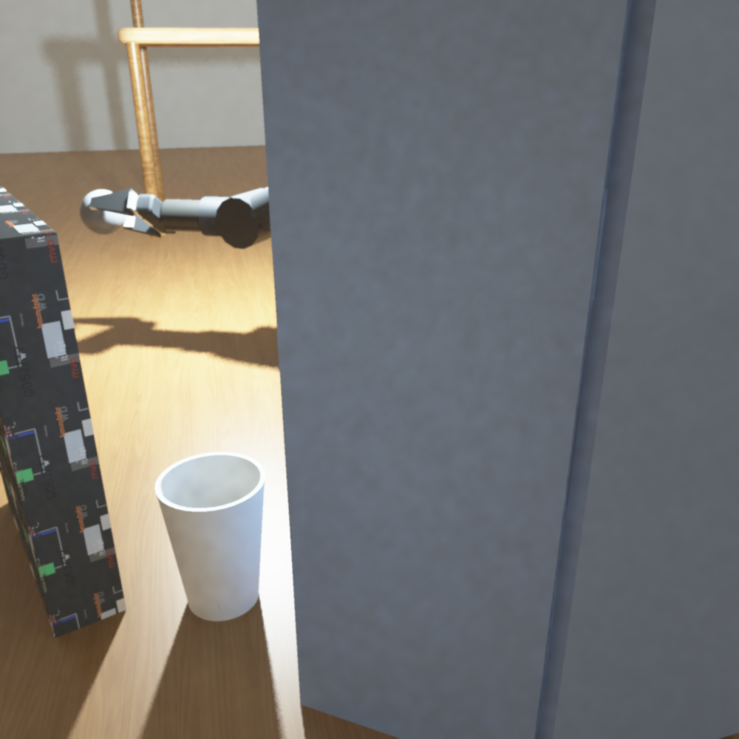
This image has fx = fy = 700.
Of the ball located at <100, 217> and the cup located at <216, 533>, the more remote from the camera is the ball.
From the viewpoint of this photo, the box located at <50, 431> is 47 centimeters away.
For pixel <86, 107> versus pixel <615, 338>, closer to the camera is pixel <615, 338>.
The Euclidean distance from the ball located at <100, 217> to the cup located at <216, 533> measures 67 centimeters.
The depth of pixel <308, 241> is 34 centimeters.
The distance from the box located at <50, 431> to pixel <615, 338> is 36 centimeters.
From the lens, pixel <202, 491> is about 56 centimeters away.
